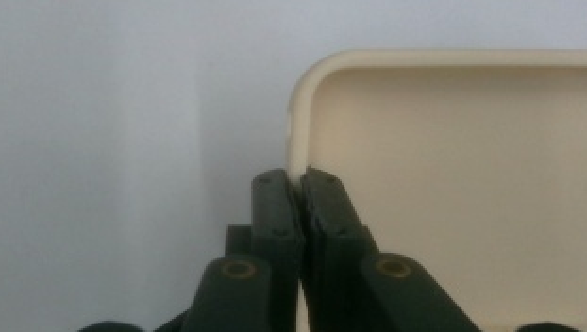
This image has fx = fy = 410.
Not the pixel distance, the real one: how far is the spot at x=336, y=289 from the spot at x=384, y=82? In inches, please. approx. 1.7 inches
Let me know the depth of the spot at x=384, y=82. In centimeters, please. approx. 8.8 centimeters
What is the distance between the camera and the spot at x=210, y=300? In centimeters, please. approx. 6.0 centimeters
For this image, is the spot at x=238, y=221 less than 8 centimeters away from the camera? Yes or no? no
